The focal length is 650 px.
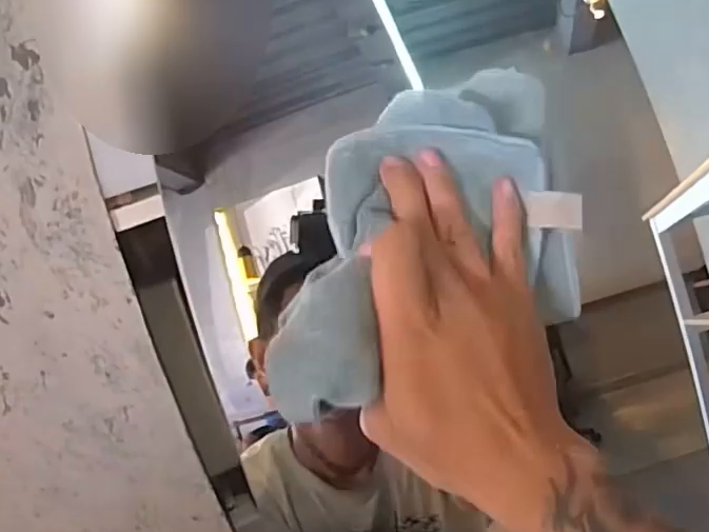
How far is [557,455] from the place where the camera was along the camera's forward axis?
27.7 cm

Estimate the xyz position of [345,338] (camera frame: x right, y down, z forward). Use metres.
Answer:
(-0.004, 0.032, 0.290)

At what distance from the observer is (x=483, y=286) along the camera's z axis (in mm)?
310

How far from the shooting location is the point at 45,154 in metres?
0.436

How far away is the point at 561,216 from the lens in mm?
325

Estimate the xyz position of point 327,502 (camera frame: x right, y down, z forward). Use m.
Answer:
(-0.038, 0.295, 0.775)

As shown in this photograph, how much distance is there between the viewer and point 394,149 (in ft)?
1.156

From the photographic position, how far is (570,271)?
0.341m

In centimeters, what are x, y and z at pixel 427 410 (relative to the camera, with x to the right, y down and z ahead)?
(3.2, 6.4, 28.2)

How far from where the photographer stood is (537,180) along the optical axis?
32.7 centimetres

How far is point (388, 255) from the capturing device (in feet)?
0.989

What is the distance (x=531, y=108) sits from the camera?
0.337 metres
